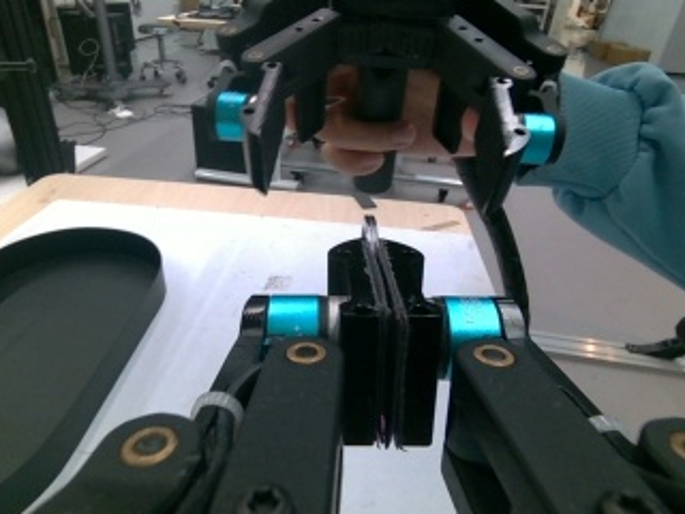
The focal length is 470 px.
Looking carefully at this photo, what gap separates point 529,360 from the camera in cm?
7.0

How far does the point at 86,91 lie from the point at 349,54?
3.54 metres

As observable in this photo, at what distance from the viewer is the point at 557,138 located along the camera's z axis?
15.6 centimetres

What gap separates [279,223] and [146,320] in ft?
0.70

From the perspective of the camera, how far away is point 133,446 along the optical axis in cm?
5.5

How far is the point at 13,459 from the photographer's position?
0.874ft

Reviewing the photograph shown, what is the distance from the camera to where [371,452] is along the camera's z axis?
29.6 centimetres

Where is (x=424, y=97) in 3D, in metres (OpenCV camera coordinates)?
(0.041, -0.079, 0.232)

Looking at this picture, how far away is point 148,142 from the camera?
2.60 metres

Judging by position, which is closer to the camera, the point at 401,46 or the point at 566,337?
the point at 401,46

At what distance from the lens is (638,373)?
142.9 centimetres

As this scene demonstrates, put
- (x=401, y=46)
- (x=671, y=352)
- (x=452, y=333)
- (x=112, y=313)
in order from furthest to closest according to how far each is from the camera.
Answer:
(x=671, y=352), (x=112, y=313), (x=401, y=46), (x=452, y=333)

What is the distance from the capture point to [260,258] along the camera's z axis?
0.48 metres

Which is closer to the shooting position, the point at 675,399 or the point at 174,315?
the point at 174,315

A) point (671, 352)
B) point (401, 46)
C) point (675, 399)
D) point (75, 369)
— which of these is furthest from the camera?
point (671, 352)

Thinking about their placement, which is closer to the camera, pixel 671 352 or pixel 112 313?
pixel 112 313

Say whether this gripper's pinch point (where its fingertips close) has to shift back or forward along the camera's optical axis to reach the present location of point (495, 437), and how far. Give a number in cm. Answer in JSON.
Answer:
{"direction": "back", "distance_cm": 5.5}

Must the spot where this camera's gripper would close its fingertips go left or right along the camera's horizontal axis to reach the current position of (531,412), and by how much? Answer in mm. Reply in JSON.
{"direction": "right", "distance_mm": 18}

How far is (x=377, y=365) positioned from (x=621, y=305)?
6.401ft

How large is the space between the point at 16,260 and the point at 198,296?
0.17m

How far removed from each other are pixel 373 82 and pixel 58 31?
3751 mm

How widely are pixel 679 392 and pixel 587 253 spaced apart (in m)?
0.80

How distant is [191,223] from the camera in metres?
0.53

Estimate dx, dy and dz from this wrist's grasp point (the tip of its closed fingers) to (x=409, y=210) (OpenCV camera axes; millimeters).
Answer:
(84, -69, 508)

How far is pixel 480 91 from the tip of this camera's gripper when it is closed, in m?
0.10

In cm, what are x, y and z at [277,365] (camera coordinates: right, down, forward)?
(-1.0, 1.6, 6.8)

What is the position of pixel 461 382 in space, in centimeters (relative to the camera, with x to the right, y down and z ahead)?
(1.8, 1.9, 7.0)
